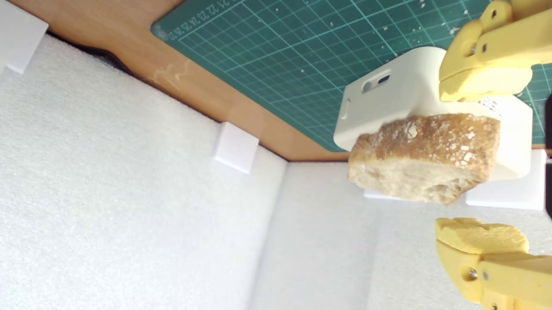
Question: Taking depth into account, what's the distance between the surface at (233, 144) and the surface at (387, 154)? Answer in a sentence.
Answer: Measured in 3D, the distance from the surface at (233, 144) to the surface at (387, 154) is 330mm.

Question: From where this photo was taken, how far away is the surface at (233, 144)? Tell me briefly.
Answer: Measured from the camera, the surface at (233, 144) is 529mm away.

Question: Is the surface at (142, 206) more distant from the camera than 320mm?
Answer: Yes

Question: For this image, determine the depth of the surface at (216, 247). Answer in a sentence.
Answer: The distance between the lens and the surface at (216, 247) is 522mm.

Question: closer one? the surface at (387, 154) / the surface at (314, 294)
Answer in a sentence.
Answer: Between the surface at (387, 154) and the surface at (314, 294), the one that comes first in depth is the surface at (387, 154).

